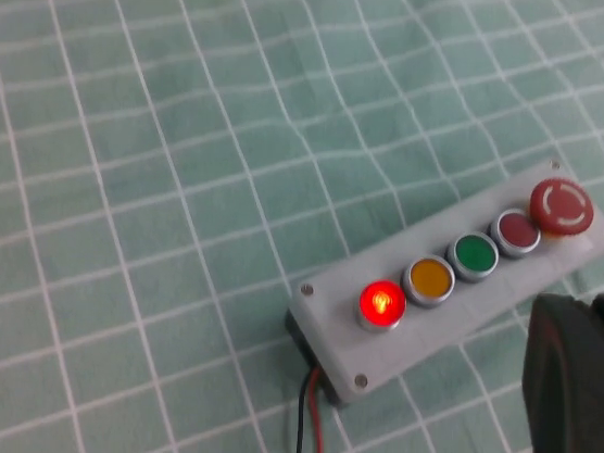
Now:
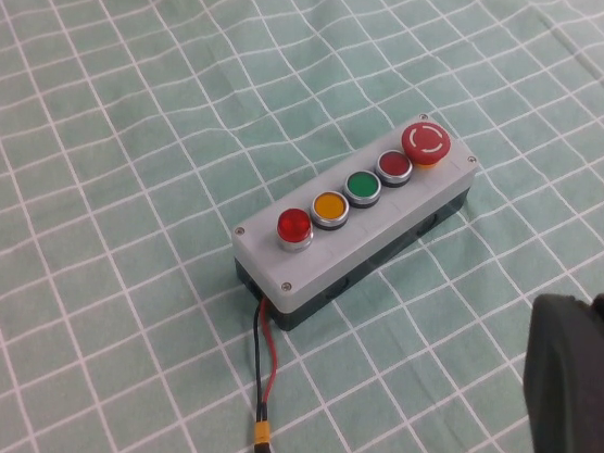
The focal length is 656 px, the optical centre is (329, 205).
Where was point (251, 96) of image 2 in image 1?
[326, 84]
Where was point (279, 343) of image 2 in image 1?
[327, 424]
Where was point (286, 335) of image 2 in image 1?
[336, 413]
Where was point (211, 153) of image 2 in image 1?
[268, 153]
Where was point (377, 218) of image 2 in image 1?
[485, 299]
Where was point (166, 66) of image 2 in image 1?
[225, 26]
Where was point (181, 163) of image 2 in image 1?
[231, 161]
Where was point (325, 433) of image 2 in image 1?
out of view
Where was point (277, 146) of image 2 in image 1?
[352, 157]
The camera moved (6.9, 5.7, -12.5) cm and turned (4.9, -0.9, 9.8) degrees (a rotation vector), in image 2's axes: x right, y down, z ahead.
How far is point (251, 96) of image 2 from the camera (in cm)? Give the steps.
Same point in image 1: (326, 84)
Lens distortion: small
With the camera's turn undone = (326, 84) rotated by (-4.9, 0.9, -9.8) degrees = (321, 142)
Disparity in x = 321 - 251 = 70 px
Pixels from centre = 321 - 329 = -8 px
Depth = (focal length * move right - pixels from centre * move ahead) / disparity = (656 * 6.9 - (-8) * (-12.5)) / 70 = (4526.4 - 100) / 70 = 4426.4 / 70 = 63.2 cm
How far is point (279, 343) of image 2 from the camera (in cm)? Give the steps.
Same point in image 1: (327, 424)
Lens distortion: small
With the camera's turn undone = (327, 424) rotated by (-4.9, 0.9, -9.8) degrees = (381, 484)
Disparity in y = 484 - 343 = 141 px
Pixels from centre = 484 - 205 = 279 px
Depth = (focal length * move down - pixels from centre * move ahead) / disparity = (656 * 5.7 - 279 * (-12.5)) / 141 = (3739.2 - (-3487.5)) / 141 = 7226.7 / 141 = 51.3 cm
